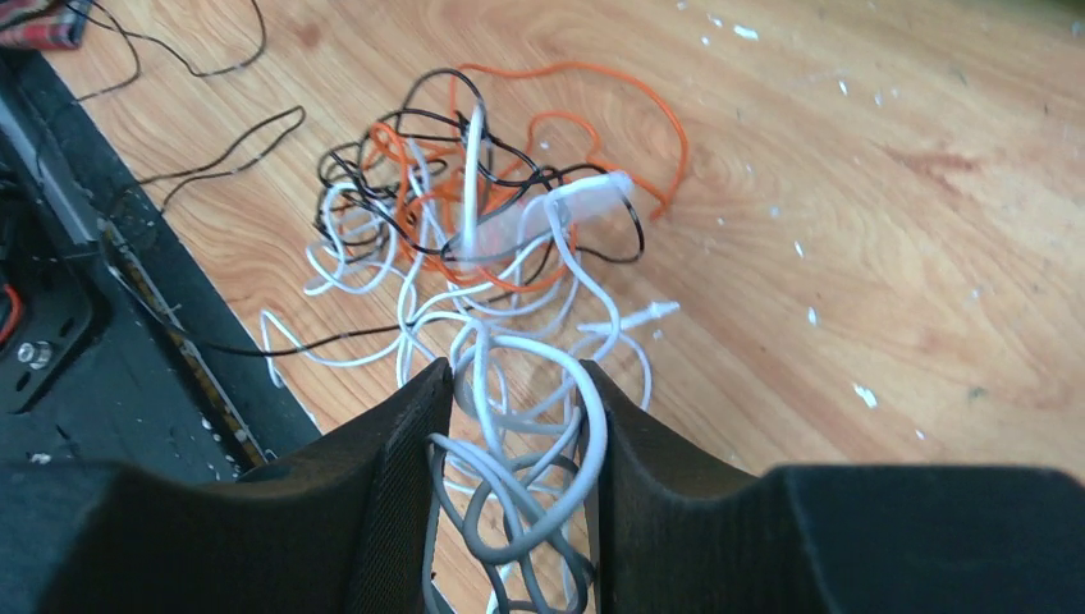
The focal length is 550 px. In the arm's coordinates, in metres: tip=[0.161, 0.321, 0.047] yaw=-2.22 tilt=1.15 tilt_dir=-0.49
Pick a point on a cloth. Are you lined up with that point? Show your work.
Cloth: at (42, 24)
Spot straight below the gripper: (555, 389)
Error right in the picture ≈ -0.313 m
Error up in the picture ≈ 0.224 m
Picture right, in the arm's axes = (cos(yaw), sin(yaw)) = (cos(-2.22), sin(-2.22)) = (-0.605, -0.797)
Picture up, in the arm's axes = (-sin(yaw), cos(yaw)) = (0.797, -0.605)
Move = error right * picture right + error up * picture up = -0.313 * (-0.605, -0.797) + 0.224 * (0.797, -0.605) = (0.368, 0.114) m
Target = tip + move = (0.161, 0.321) + (0.368, 0.114) = (0.529, 0.435) m
Distance to move = sqrt(0.368^2 + 0.114^2) = 0.385 m
Lined up (within 0.02 m)? 0.385 >= 0.02, so no
